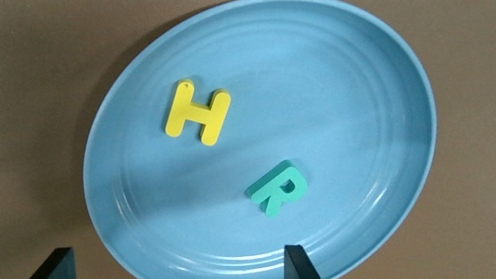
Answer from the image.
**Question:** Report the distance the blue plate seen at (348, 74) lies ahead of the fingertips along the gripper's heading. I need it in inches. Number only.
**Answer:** 1.7

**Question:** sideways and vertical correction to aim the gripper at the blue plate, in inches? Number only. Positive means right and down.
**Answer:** [3.6, -3.2]

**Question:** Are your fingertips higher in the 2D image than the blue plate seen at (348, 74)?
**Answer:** no

